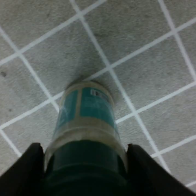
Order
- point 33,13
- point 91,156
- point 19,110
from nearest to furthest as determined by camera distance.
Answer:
point 91,156 → point 33,13 → point 19,110

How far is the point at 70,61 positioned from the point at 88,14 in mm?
32

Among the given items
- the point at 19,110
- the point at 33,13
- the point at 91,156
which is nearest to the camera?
the point at 91,156

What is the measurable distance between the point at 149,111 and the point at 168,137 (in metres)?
0.026

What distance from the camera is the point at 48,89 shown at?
172 mm

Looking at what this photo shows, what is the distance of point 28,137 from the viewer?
7.24 inches

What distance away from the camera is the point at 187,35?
0.548ft

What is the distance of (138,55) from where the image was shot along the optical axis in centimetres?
16.9

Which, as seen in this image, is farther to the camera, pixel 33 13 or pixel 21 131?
pixel 21 131

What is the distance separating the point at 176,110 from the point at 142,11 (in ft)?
0.244

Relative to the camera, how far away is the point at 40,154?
0.101 m

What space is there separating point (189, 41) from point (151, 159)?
0.101 m

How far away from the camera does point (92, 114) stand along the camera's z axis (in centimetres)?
11.3

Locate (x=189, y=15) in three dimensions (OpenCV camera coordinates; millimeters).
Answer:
(58, -53, 163)

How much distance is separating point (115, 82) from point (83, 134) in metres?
0.086

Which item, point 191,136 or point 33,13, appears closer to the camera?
point 33,13

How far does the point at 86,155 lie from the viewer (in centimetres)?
8.4

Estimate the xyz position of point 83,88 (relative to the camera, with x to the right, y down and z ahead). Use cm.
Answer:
(-0.9, -0.6, 14.9)

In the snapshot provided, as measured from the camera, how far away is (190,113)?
0.611ft

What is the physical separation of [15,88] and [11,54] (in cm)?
2.4

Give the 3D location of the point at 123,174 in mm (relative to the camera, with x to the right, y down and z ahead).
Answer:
(9, 27, 88)

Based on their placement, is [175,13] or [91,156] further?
[175,13]

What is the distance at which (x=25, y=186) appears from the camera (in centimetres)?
8.0
